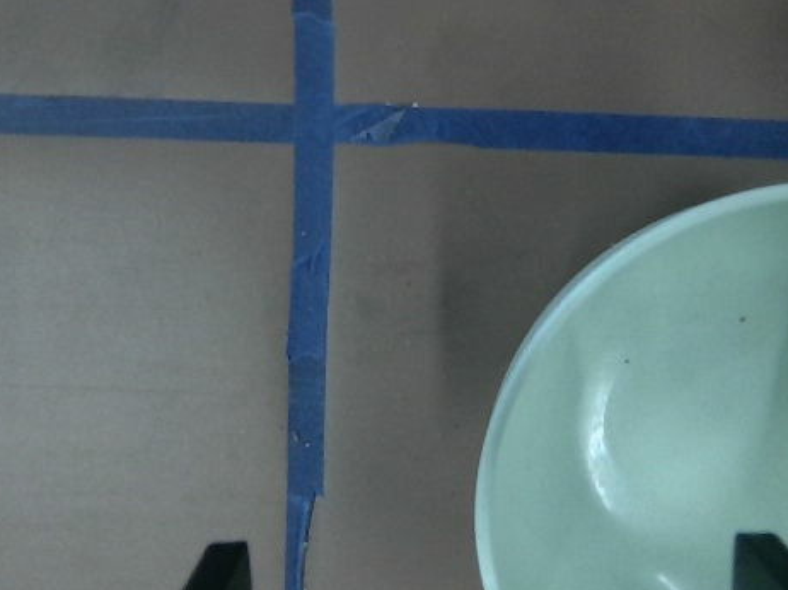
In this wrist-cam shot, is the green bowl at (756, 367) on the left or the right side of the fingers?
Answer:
right
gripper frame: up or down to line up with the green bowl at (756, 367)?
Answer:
up
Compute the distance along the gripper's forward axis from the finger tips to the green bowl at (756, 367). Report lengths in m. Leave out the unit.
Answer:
0.056
